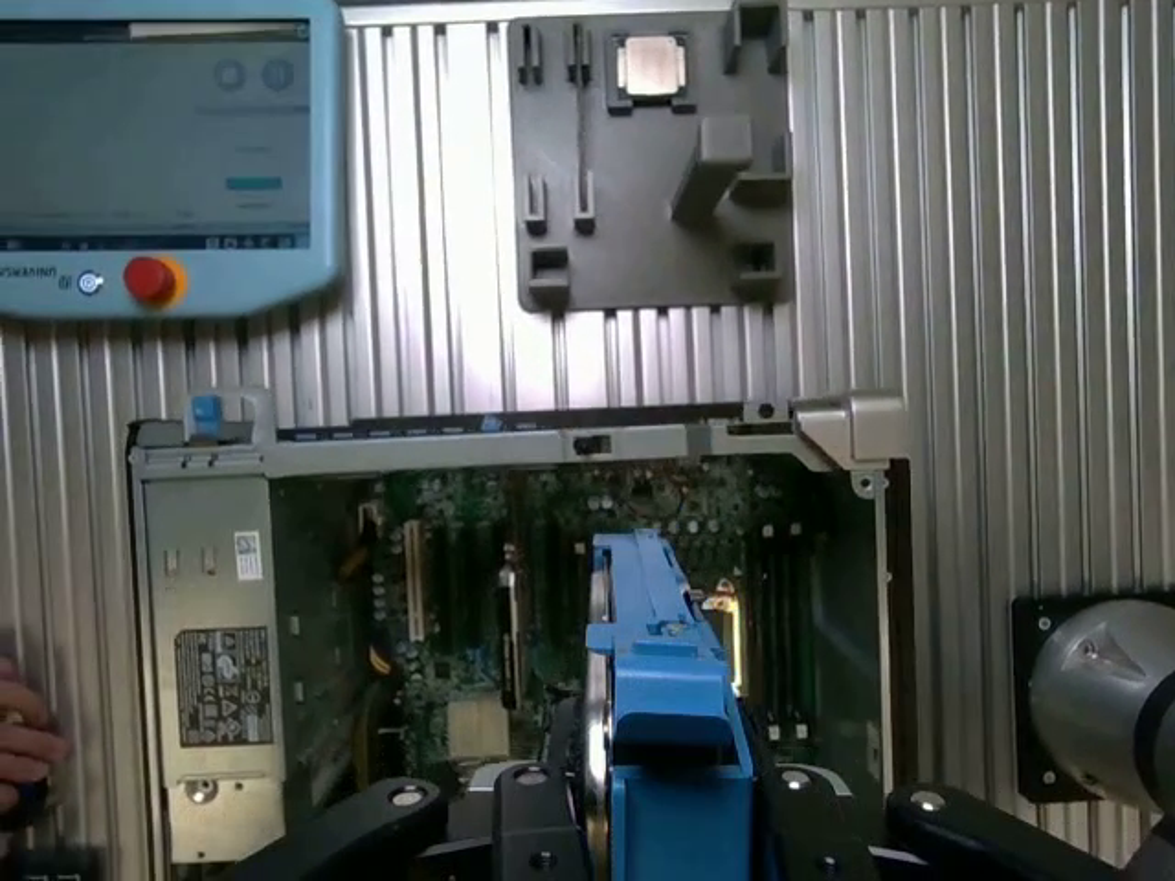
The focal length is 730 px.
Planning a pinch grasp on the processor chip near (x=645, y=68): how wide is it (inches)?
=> 1.9 inches
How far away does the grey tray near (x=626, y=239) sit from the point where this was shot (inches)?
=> 21.3 inches
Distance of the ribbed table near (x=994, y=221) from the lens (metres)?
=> 0.549 metres
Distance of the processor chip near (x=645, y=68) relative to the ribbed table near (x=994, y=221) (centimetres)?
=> 29.0 centimetres
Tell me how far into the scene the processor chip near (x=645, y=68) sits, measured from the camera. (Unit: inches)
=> 20.5 inches
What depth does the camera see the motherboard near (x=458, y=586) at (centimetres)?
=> 53.1 centimetres
